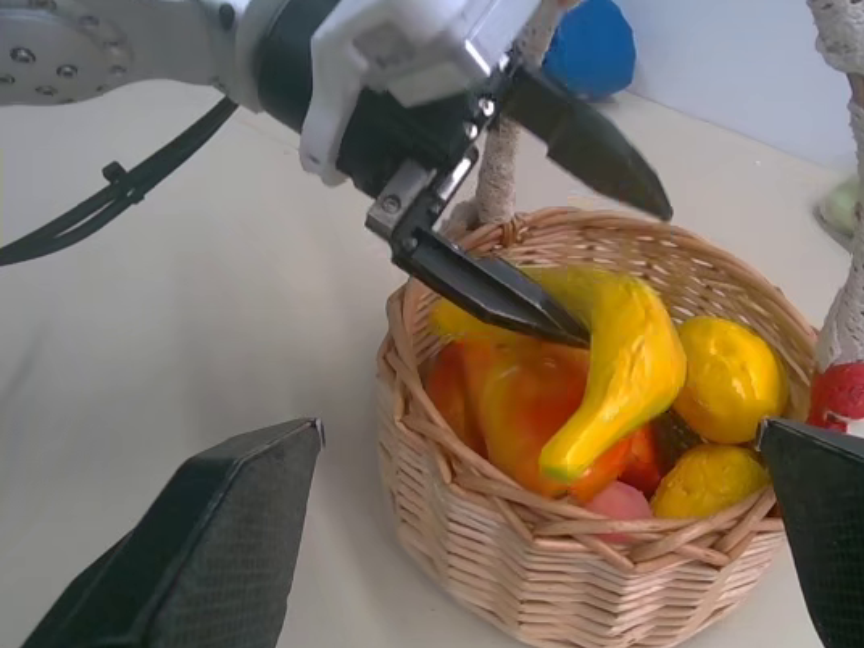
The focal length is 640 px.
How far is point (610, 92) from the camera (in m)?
0.672
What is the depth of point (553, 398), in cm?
23.6
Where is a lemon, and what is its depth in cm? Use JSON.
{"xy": [735, 386], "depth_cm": 26.8}
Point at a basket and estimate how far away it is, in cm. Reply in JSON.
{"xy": [521, 556], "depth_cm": 21.5}
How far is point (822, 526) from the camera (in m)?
0.082
